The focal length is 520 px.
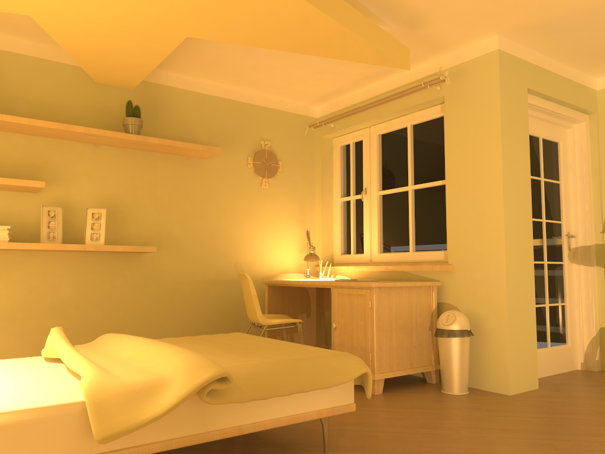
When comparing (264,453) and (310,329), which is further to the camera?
(310,329)

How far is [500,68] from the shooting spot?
3.55 meters

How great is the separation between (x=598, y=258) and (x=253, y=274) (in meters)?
2.87

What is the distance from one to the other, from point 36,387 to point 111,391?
36 centimetres

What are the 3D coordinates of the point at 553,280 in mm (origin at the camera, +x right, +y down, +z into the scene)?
(1996, 424, 4159)

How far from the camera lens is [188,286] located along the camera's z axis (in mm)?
4249

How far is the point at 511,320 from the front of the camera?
11.3ft

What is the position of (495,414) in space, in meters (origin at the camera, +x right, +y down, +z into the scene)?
(1.08, 1.05, 2.93)

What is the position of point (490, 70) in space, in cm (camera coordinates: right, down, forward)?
(129, -108, 360)

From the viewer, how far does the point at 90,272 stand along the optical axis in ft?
12.5

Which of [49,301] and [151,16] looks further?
[49,301]

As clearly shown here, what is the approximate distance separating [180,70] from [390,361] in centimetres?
275

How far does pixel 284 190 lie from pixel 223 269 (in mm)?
963

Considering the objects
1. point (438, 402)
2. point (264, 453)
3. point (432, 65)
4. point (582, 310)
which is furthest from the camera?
point (582, 310)

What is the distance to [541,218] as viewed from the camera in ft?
13.5

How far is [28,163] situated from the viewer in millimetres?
3616

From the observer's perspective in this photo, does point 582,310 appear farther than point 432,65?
Yes

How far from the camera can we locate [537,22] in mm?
3389

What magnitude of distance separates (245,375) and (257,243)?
2697 millimetres

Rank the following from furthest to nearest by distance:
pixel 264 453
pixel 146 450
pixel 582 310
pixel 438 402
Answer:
pixel 582 310, pixel 438 402, pixel 264 453, pixel 146 450

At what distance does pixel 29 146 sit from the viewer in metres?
3.63

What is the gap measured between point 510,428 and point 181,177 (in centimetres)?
297

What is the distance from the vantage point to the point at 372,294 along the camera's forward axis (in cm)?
345
